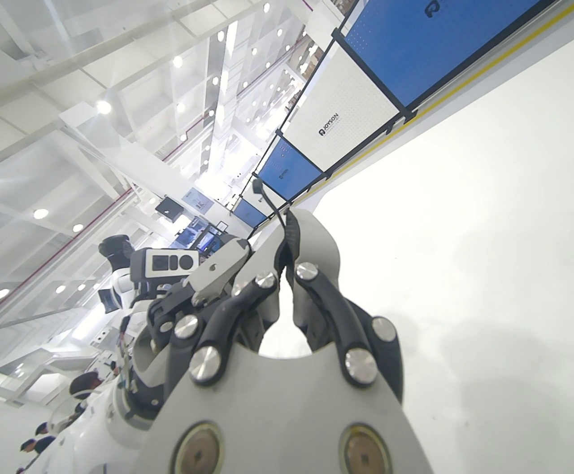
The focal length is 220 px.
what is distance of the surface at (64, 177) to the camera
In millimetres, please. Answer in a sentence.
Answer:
Seen from the camera, the surface at (64, 177) lies at a depth of 5363 millimetres.
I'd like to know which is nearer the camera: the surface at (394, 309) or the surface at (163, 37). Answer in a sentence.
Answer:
Of the surface at (394, 309) and the surface at (163, 37), nearest the camera position is the surface at (394, 309).
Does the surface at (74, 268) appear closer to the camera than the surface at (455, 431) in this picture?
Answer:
Nope.
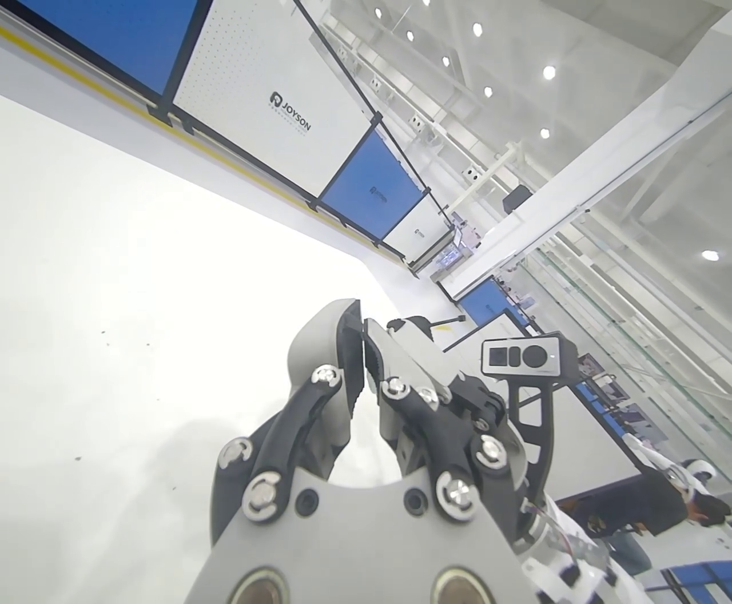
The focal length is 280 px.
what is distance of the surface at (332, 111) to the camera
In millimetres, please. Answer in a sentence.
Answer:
Seen from the camera, the surface at (332, 111) lies at a depth of 1828 millimetres.
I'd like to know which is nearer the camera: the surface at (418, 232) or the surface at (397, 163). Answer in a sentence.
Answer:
Of the surface at (418, 232) and the surface at (397, 163), nearest the camera position is the surface at (397, 163).
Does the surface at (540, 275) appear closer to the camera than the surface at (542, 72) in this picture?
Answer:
Nope.
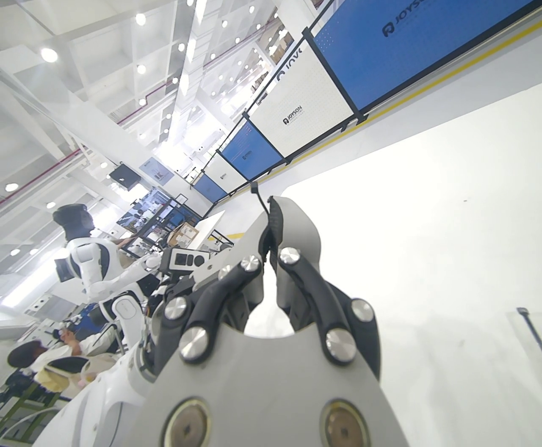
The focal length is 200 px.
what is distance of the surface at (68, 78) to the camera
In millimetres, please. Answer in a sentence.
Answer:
Seen from the camera, the surface at (68, 78) lies at a depth of 4534 millimetres.
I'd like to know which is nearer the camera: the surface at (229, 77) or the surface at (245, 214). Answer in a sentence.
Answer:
Of the surface at (229, 77) and the surface at (245, 214), nearest the camera position is the surface at (245, 214).
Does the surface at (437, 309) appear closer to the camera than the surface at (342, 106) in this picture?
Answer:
Yep.
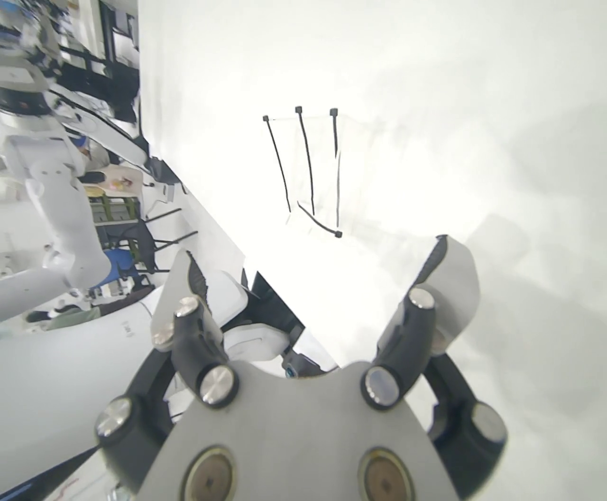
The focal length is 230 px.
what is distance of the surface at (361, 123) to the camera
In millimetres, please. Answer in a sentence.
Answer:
Seen from the camera, the surface at (361, 123) lies at a depth of 180 millimetres.
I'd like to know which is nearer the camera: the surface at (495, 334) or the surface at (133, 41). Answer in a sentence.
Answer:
Of the surface at (495, 334) and the surface at (133, 41), nearest the camera position is the surface at (495, 334).
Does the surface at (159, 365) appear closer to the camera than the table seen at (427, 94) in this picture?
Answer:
Yep.
